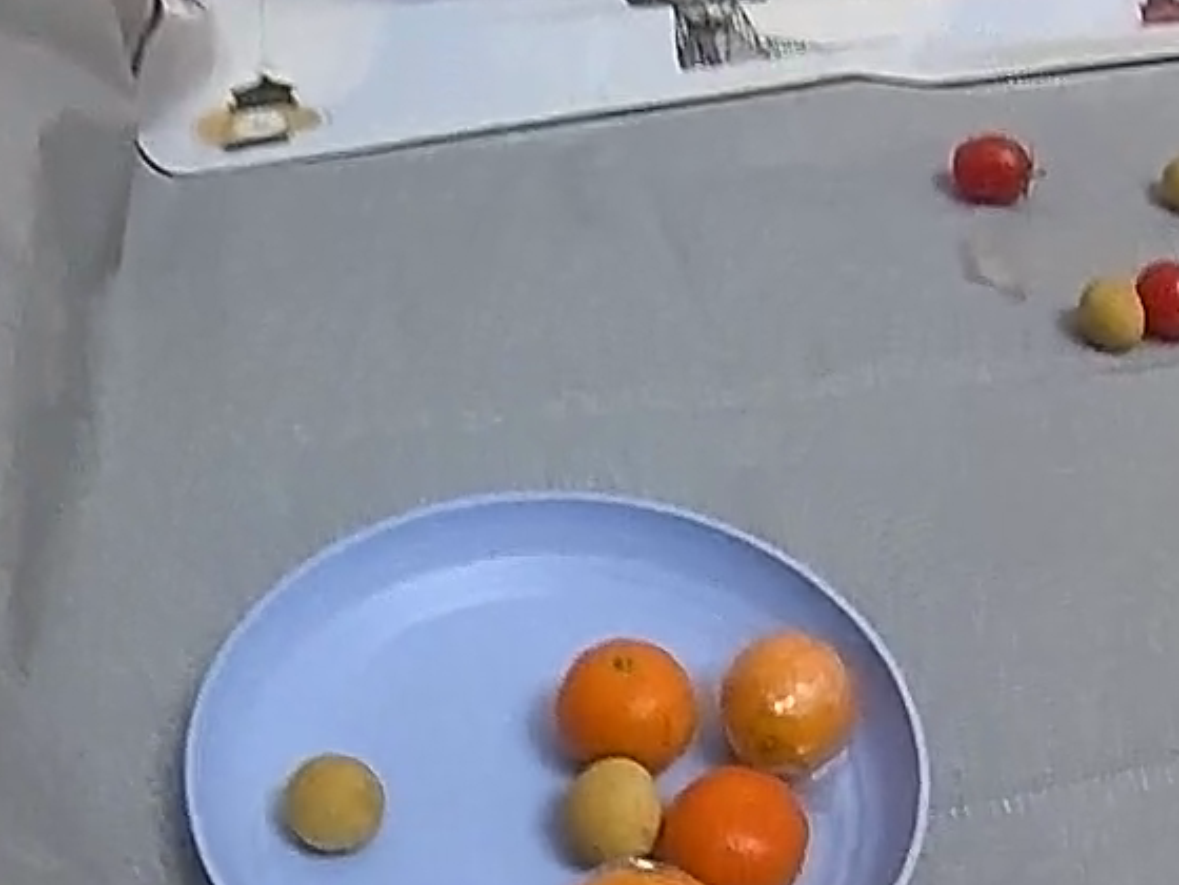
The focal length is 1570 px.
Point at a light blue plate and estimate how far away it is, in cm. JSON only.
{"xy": [417, 652], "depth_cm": 45.8}
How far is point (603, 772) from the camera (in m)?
0.400
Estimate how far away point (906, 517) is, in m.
0.498
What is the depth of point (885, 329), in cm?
57.1
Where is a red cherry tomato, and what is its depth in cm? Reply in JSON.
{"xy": [1177, 300], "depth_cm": 54.0}
